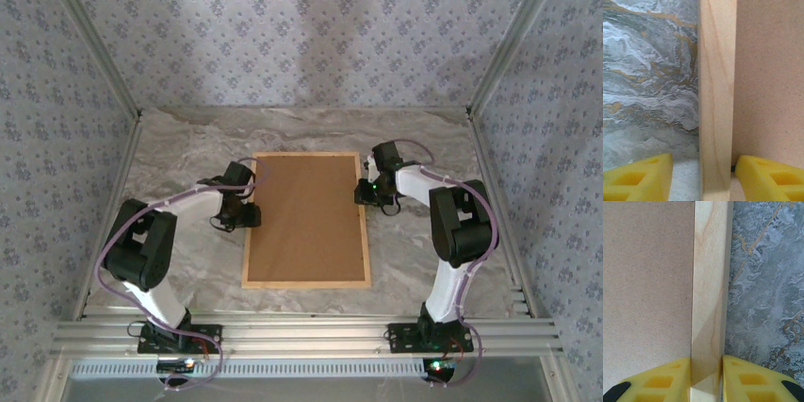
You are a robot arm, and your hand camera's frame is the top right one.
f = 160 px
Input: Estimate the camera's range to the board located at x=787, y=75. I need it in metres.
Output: 0.085 m from the camera.
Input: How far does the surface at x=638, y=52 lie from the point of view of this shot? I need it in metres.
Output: I'd say 0.080 m.
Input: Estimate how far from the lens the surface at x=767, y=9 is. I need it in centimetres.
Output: Close to 7.7 cm.
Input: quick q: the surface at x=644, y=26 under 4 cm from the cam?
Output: no
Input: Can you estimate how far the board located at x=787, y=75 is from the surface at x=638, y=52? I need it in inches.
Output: approx 3.0 in
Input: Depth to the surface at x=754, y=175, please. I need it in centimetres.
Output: That's 7.2 cm.
